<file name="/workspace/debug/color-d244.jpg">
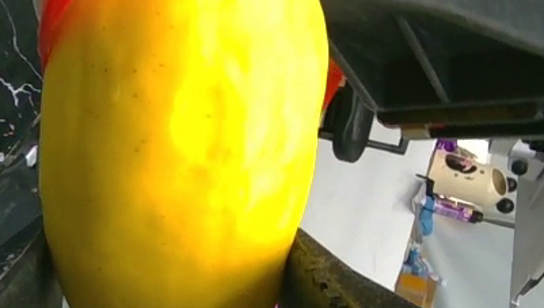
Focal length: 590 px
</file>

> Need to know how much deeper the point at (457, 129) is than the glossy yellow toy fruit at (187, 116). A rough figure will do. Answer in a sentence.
From the viewpoint, the point at (457, 129) is farther than the glossy yellow toy fruit at (187, 116) by approximately 11 cm.
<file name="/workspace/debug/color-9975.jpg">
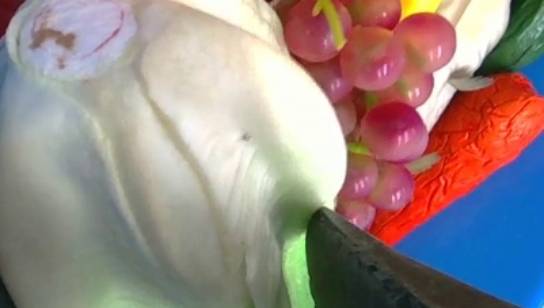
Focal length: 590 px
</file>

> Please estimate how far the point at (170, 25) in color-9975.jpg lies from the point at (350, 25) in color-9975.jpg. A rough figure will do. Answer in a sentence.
The 3D distance between the point at (170, 25) in color-9975.jpg and the point at (350, 25) in color-9975.jpg comes to 8 cm.
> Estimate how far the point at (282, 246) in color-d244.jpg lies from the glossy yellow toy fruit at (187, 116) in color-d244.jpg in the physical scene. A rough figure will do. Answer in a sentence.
The actual distance between the glossy yellow toy fruit at (187, 116) in color-d244.jpg and the point at (282, 246) in color-d244.jpg is close to 4 cm.
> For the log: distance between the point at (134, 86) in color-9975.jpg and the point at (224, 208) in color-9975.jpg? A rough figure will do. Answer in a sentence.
A straight line from the point at (134, 86) in color-9975.jpg to the point at (224, 208) in color-9975.jpg would be 3 cm long.
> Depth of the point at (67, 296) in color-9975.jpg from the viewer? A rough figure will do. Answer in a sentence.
Seen from the camera, the point at (67, 296) in color-9975.jpg lies at a depth of 11 cm.
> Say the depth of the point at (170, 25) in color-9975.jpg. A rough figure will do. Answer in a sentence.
The point at (170, 25) in color-9975.jpg sits 10 cm from the camera.
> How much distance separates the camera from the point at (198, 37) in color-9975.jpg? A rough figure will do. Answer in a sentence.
The point at (198, 37) in color-9975.jpg has a depth from the camera of 10 cm.
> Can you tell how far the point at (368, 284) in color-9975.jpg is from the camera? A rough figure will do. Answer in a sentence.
The distance from the camera to the point at (368, 284) in color-9975.jpg is 11 cm.
